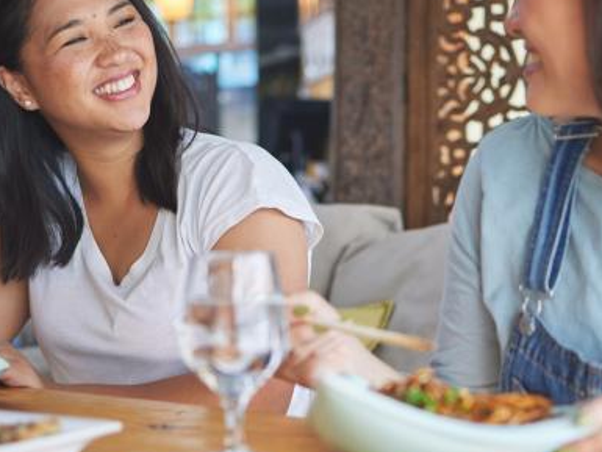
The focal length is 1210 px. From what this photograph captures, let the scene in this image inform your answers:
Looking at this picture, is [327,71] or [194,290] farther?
[327,71]

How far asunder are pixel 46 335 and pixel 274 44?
8.31 m

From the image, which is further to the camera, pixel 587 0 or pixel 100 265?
pixel 100 265

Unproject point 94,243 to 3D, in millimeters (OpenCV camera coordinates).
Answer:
(-403, 34, 2374)

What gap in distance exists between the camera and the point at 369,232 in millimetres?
3825

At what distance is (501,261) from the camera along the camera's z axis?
170cm

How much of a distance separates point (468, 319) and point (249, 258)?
0.75 metres

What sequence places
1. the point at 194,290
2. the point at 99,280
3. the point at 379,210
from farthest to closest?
the point at 379,210 → the point at 99,280 → the point at 194,290

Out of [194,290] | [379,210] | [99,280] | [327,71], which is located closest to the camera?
[194,290]

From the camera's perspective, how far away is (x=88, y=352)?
7.69 ft

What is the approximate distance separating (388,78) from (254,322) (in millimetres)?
3136

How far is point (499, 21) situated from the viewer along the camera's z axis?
12.6ft

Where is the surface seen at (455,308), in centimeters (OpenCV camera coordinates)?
(23, 12, 177)

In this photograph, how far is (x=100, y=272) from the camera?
2323 mm

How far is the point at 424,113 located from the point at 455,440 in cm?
298

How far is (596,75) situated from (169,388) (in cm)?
98

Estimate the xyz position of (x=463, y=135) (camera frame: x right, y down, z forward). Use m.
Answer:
(0.53, -0.30, 3.97)

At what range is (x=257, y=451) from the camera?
129 cm

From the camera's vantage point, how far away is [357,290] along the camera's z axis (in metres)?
3.67

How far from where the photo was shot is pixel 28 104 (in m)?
2.53

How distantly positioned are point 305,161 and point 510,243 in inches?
176

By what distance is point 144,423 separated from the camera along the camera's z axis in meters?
1.50

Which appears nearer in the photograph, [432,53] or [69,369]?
[69,369]
